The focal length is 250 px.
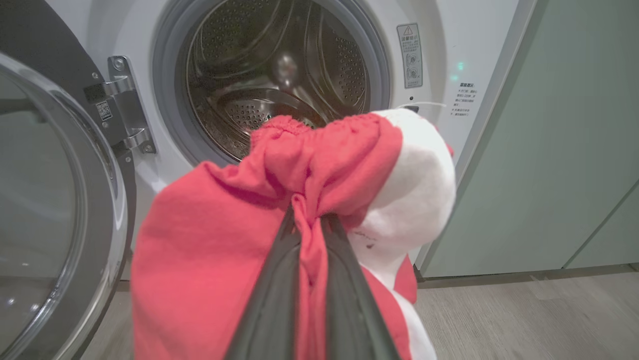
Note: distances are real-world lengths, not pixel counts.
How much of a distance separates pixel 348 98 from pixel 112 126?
1.050 ft

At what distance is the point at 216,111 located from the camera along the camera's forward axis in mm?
388

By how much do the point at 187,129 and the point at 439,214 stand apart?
0.385m

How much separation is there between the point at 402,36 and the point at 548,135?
309mm

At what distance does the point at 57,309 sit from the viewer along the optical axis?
0.210m

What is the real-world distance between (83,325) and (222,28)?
0.340 metres

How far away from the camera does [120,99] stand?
32.3cm

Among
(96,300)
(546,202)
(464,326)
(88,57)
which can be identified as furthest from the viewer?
(464,326)

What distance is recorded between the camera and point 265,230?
9.6 cm

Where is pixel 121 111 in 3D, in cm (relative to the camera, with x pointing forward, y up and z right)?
(32.6, 8.1, -26.5)

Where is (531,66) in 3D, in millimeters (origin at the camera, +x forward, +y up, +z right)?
(331, 146, 299)

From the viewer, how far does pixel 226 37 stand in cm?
32.1

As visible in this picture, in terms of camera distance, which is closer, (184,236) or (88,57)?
(184,236)

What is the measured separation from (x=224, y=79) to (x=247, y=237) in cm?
32.9

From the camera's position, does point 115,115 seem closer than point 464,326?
Yes

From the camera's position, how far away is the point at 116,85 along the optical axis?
31.4 cm

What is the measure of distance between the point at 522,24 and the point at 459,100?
11.5 cm

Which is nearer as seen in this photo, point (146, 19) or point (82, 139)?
point (82, 139)

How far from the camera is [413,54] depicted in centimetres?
32.8

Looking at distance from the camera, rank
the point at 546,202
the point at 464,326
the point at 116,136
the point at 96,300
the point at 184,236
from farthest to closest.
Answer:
the point at 464,326 → the point at 546,202 → the point at 116,136 → the point at 96,300 → the point at 184,236

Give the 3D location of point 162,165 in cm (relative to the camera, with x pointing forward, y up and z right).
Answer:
(40.6, 1.0, -25.7)

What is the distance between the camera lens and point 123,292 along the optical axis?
62.8 cm

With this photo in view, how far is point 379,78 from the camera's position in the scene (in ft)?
1.124
